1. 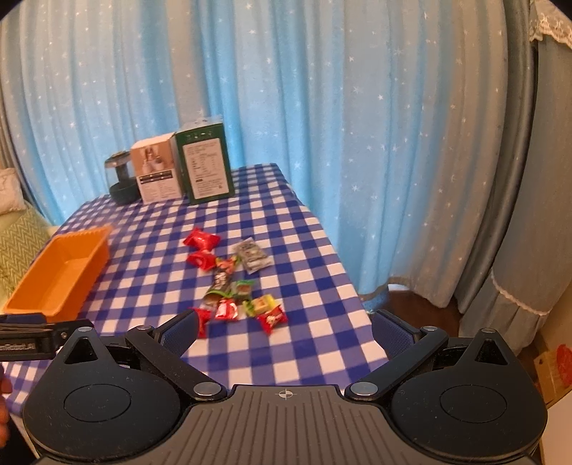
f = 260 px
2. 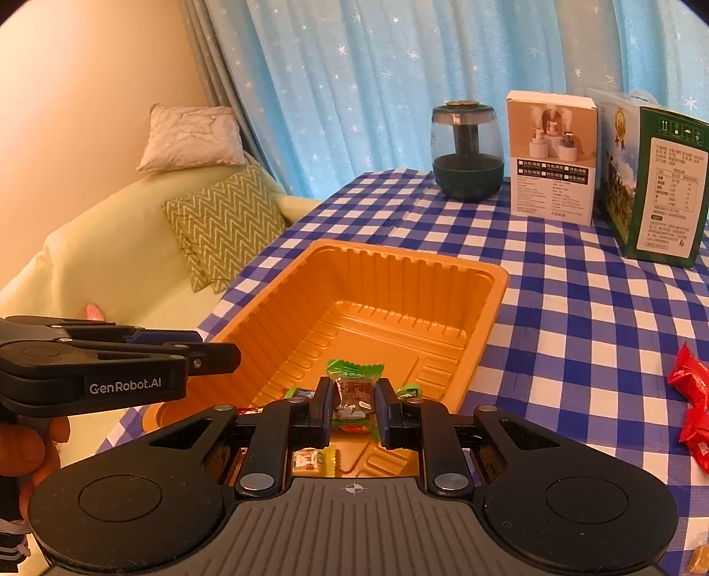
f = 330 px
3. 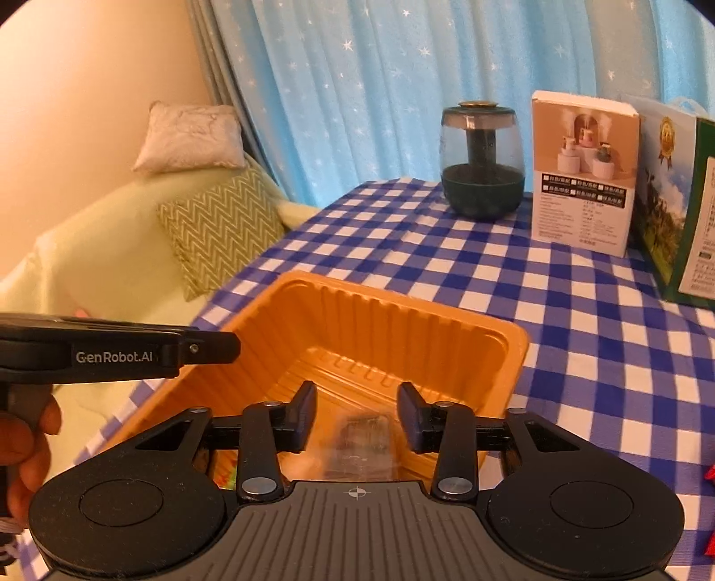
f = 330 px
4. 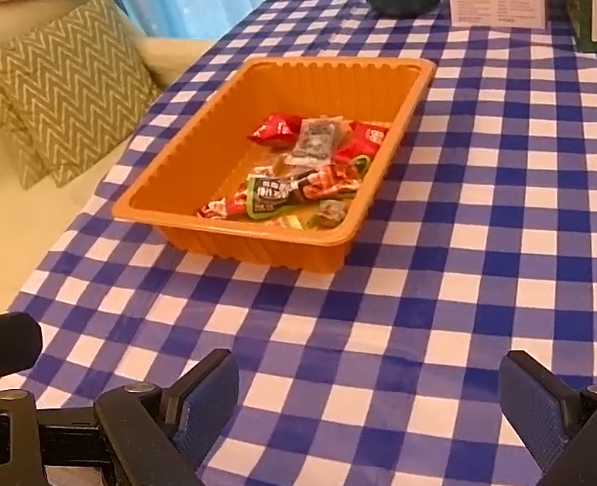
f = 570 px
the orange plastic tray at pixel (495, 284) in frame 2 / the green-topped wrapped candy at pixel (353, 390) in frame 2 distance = 18.0cm
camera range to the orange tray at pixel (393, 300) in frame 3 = 24.2cm
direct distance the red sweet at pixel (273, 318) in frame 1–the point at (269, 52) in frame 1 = 79.3cm
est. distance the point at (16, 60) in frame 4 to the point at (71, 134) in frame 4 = 23.3cm
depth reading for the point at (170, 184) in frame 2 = 106.7cm
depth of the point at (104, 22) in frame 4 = 136.6cm
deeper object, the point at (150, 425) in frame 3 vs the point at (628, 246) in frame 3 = the point at (628, 246) in frame 3
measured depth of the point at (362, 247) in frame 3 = 43.8cm
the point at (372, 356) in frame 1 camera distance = 30.2cm
